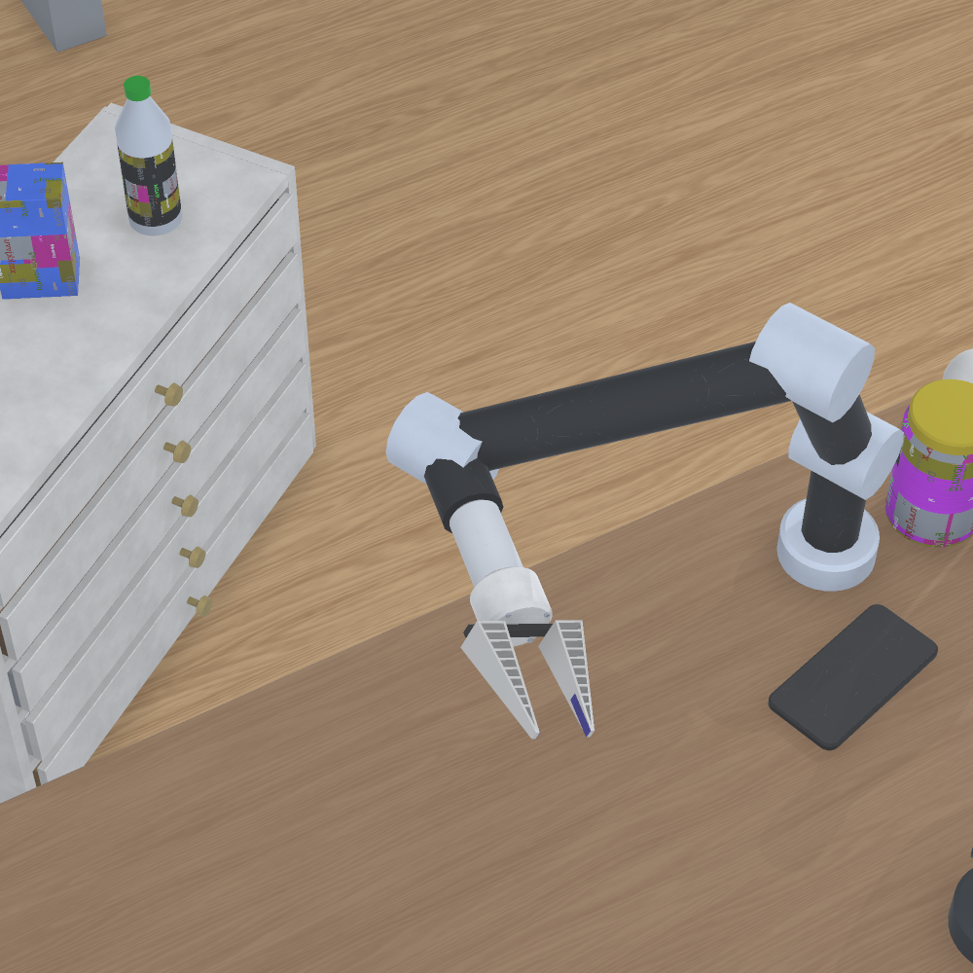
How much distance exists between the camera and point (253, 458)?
3.045 meters

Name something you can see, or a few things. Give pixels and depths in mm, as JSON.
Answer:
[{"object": "phone", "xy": [852, 676], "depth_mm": 1974}]

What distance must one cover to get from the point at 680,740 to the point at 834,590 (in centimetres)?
21.1

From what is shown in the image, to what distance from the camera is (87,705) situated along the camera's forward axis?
285.7 centimetres

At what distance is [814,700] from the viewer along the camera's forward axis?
6.425ft

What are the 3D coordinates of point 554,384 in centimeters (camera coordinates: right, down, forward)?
(9.7, -14.6, 334.5)

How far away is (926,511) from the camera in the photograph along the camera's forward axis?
2.037m

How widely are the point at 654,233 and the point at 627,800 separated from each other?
1.776 m

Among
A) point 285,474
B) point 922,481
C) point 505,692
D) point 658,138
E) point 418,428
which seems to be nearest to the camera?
point 505,692

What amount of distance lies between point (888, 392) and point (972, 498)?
1.329 m

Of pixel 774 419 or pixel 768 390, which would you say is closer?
pixel 768 390

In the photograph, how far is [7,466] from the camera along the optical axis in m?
2.551

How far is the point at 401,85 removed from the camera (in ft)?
12.386

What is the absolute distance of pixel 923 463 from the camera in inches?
78.67

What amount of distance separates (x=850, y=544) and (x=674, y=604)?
162 mm

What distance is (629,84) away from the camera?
12.400ft

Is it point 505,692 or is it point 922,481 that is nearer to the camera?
point 505,692

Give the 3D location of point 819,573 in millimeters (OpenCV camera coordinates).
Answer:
(290, 76, 2023)
